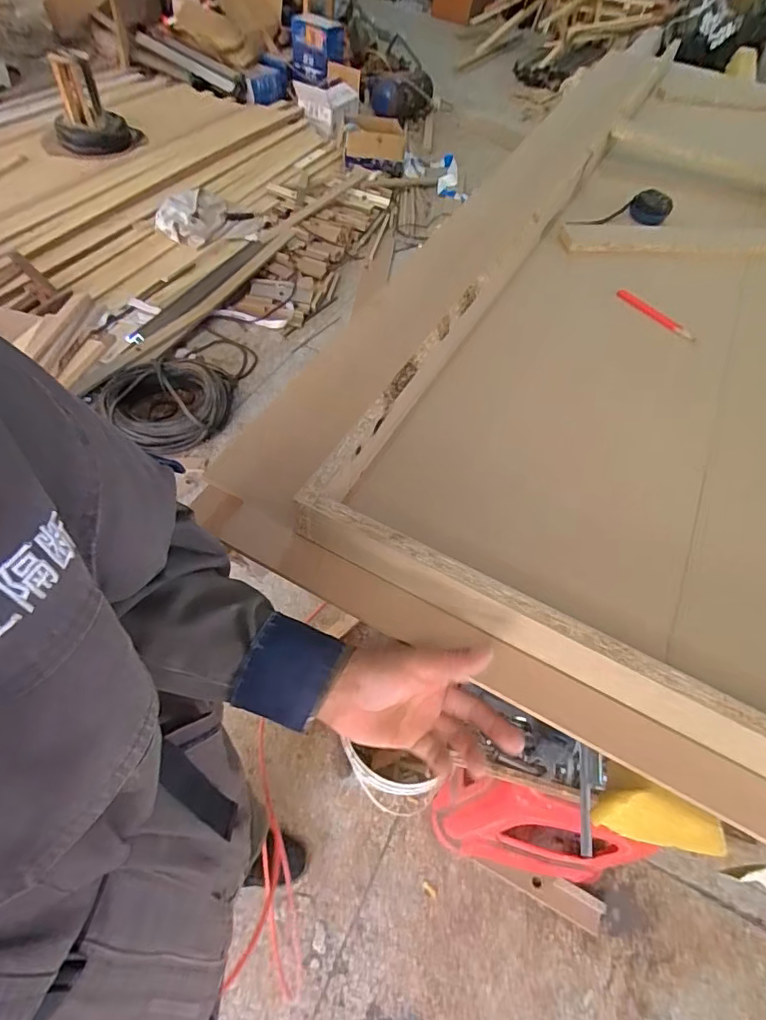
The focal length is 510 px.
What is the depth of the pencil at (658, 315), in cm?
74.0
